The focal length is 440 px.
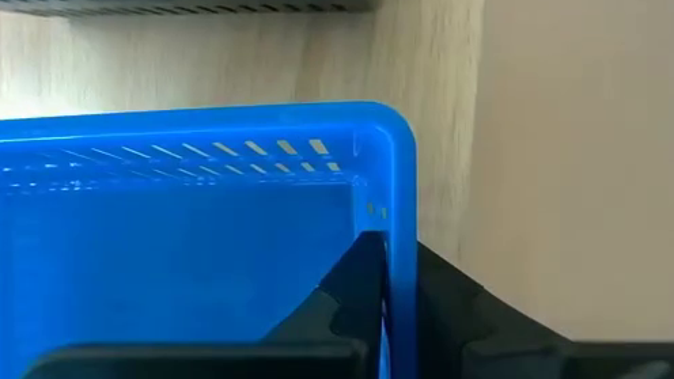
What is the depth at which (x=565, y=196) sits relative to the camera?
26.0 centimetres

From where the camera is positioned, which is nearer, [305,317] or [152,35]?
[305,317]

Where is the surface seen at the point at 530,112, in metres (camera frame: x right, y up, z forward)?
(0.119, 0.047, 0.265)

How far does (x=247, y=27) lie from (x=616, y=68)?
243mm

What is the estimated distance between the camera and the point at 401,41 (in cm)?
28.6

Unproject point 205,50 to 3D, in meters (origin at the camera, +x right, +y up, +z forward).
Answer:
(-0.099, 0.104, 0.329)

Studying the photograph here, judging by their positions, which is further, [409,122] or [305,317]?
[409,122]

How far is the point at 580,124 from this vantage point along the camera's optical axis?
257 mm

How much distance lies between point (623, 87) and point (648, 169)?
0.162ft

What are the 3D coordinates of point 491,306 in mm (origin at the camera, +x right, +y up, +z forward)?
(24, -18, 68)

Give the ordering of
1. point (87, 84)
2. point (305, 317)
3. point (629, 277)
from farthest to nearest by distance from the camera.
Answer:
point (87, 84)
point (629, 277)
point (305, 317)

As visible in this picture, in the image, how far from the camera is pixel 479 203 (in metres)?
0.275

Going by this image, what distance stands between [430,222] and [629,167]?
0.394 ft

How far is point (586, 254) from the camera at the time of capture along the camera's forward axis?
258 millimetres

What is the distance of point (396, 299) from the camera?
8.3cm

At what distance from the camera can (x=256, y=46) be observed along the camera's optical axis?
0.317m

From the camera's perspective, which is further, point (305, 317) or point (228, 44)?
point (228, 44)

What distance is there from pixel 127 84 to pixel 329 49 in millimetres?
170

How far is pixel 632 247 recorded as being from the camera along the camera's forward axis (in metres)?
0.251

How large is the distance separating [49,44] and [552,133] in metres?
0.401

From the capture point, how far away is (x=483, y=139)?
0.273m

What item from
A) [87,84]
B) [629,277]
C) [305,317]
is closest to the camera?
[305,317]

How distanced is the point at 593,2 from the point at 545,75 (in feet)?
0.164
